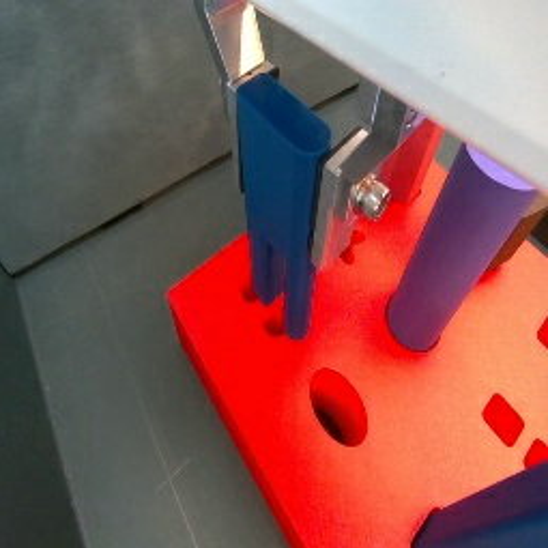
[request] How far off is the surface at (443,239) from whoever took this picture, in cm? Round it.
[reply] Close to 16 centimeters.
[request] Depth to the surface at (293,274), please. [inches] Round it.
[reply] Depth: 6 inches.
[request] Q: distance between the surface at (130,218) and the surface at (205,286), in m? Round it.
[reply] Just about 0.13 meters.
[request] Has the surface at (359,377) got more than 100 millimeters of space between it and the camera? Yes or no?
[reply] yes
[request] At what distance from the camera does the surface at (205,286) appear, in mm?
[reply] Depth: 221 millimeters.
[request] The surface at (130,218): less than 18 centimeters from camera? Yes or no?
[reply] no
